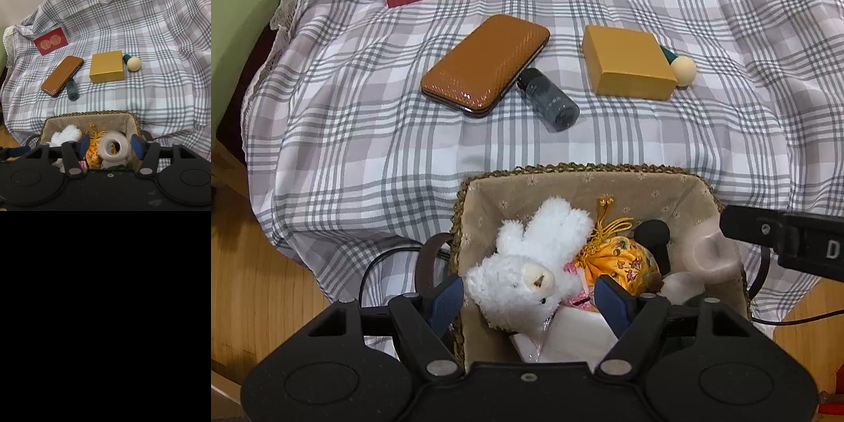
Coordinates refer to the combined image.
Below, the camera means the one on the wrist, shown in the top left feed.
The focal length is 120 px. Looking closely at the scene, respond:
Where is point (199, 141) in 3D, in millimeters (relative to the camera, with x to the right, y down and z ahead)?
(243, 92, 236)

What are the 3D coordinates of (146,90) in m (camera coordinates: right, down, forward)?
(0.091, -0.035, 0.263)

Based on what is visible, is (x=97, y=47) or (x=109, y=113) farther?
(x=97, y=47)

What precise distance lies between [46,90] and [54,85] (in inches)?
1.17

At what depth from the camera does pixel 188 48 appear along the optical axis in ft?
0.808

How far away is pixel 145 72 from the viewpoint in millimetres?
292

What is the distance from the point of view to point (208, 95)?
20.5 cm

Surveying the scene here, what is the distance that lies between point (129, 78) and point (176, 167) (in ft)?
0.875

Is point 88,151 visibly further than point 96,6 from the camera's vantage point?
No

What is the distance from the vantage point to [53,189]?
0.133 ft

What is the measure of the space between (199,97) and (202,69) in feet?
0.235

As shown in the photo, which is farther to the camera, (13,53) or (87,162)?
(13,53)

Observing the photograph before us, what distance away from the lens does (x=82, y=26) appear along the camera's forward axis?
44.1cm

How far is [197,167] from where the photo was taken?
1.85 inches

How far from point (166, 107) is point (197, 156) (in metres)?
0.202

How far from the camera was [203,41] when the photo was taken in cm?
19.3

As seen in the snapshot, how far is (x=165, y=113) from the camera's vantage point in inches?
9.50
